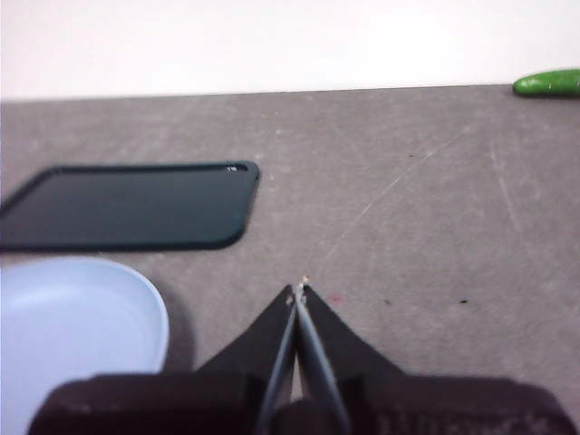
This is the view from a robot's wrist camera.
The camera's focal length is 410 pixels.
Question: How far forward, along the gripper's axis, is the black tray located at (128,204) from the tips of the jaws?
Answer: 29.3 centimetres

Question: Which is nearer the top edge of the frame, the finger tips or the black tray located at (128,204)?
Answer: The black tray located at (128,204)

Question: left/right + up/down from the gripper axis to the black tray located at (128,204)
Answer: Left 17.4 centimetres and down 6.9 centimetres

